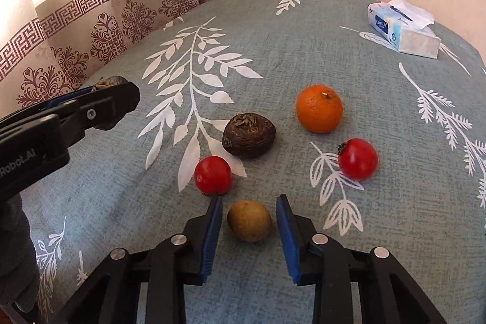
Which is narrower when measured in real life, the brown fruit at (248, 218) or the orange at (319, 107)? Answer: The brown fruit.
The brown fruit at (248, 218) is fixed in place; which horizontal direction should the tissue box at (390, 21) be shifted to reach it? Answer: Left.
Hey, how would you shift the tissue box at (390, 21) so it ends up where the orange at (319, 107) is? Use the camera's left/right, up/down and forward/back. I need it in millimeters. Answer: 168 millimeters to the left / 168 millimeters down / 71 millimeters back.
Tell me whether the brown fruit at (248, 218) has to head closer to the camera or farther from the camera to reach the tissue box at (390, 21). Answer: Farther.
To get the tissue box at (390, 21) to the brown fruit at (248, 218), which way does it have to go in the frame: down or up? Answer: Down.
